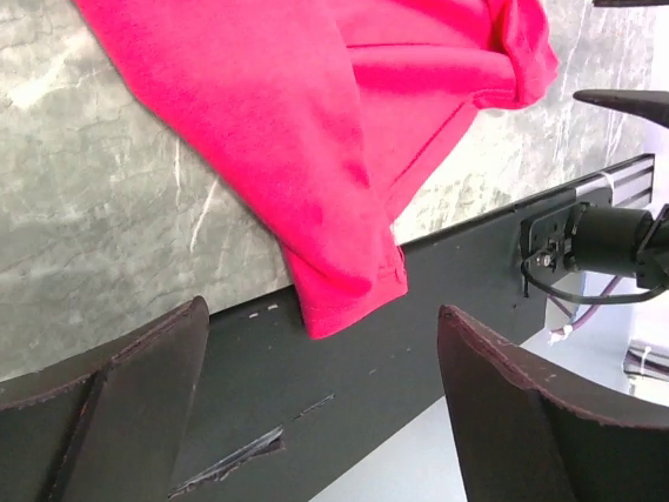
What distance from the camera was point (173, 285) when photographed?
0.189 m

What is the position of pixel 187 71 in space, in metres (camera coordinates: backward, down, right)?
(-0.171, -0.067, -0.054)

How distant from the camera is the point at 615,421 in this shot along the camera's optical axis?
0.184 feet

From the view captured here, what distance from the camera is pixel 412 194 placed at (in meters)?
0.276

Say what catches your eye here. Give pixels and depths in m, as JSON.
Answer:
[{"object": "black rail", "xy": [470, 267], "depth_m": 0.338}]

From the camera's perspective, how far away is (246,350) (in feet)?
0.703

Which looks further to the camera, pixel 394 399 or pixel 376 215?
pixel 394 399

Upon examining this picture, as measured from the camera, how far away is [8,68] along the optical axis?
0.470 ft

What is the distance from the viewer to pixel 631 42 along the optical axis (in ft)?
1.673

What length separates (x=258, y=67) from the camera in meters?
0.186

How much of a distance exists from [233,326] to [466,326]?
0.398ft

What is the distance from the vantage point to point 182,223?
18.8 centimetres

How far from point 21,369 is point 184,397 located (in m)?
0.072

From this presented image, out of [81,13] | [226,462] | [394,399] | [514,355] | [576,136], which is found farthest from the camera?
[576,136]

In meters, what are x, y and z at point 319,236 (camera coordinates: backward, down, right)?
(-0.212, -0.006, -0.007)

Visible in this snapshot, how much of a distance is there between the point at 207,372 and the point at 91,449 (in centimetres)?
12.3

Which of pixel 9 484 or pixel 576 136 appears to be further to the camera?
pixel 576 136

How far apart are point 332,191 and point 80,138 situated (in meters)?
0.104
